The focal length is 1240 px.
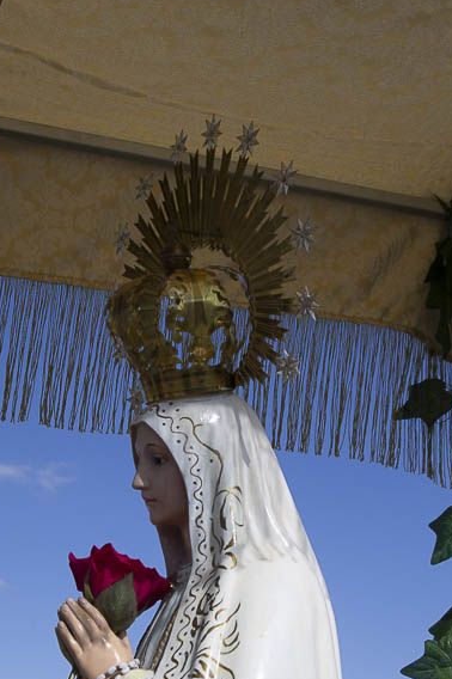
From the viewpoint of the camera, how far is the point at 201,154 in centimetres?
325

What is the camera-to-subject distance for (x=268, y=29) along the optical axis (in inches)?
108

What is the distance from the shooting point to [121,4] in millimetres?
2672

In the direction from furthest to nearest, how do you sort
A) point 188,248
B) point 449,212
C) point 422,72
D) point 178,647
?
1. point 449,212
2. point 422,72
3. point 188,248
4. point 178,647

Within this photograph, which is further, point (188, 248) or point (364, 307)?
point (364, 307)

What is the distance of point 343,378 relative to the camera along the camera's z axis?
3514 mm

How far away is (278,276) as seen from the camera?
2381mm

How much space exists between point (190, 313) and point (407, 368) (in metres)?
1.41

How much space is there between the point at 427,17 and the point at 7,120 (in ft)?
3.44

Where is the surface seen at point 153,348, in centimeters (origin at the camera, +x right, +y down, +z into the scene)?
(-13, 2, 231)

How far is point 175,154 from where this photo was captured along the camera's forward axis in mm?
2592

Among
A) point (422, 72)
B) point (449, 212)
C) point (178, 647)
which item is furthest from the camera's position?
point (449, 212)

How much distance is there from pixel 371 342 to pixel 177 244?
1256 mm

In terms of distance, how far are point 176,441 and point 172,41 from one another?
105 cm

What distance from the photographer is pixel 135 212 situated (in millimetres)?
3288

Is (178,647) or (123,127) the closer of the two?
(178,647)

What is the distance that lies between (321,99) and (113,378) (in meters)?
0.89

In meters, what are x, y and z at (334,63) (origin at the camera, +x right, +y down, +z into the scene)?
(0.24, -0.61, 2.89)

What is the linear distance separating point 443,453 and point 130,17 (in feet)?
4.98

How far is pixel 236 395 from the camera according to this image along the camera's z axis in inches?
89.4

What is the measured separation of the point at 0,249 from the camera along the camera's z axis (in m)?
3.19

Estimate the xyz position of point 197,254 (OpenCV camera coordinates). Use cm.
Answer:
(-8, -22, 332)

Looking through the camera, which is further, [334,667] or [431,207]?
[431,207]
